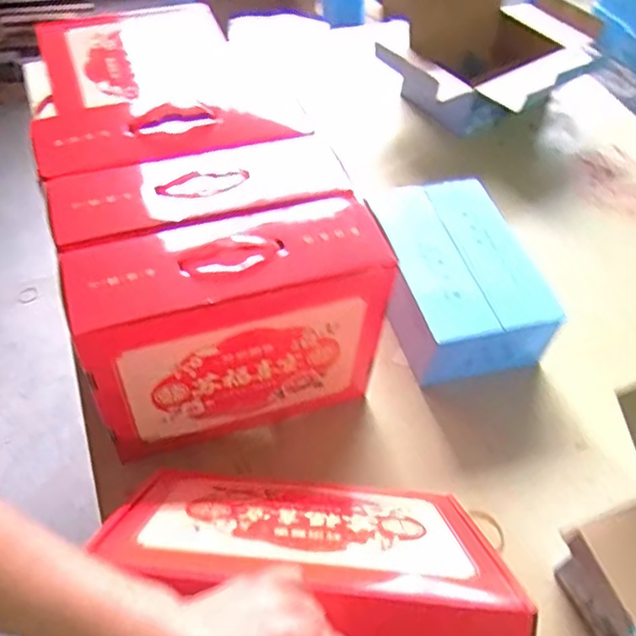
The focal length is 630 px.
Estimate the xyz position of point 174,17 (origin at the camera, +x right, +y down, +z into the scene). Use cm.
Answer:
(-24.2, -50.5, 106.3)

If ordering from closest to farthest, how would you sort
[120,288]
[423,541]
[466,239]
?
[423,541] < [120,288] < [466,239]

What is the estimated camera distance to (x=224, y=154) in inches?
30.33

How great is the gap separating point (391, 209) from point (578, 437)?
1.412ft

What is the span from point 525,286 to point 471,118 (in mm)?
466

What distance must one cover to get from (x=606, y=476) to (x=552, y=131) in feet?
2.599

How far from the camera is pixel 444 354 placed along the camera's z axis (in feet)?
2.765

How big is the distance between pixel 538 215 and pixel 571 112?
0.349 meters

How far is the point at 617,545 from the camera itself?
55.9 cm

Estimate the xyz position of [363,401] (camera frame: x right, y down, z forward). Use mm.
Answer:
(64, 116, 882)

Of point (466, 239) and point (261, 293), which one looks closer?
point (261, 293)

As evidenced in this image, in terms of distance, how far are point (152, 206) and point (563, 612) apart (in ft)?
2.120

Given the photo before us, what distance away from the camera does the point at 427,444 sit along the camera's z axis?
87.3 cm

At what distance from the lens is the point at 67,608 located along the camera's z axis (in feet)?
1.136

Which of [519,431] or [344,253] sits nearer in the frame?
[344,253]

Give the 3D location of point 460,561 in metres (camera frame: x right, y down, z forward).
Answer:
(0.118, 0.201, 0.523)

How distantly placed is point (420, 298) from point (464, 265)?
0.083 m

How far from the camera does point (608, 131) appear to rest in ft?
4.454

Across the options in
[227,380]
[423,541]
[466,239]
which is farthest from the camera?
[466,239]

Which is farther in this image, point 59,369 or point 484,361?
point 59,369

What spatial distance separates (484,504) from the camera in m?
0.822

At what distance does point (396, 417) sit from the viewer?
88.4 centimetres

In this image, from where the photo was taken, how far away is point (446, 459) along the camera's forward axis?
0.867 m
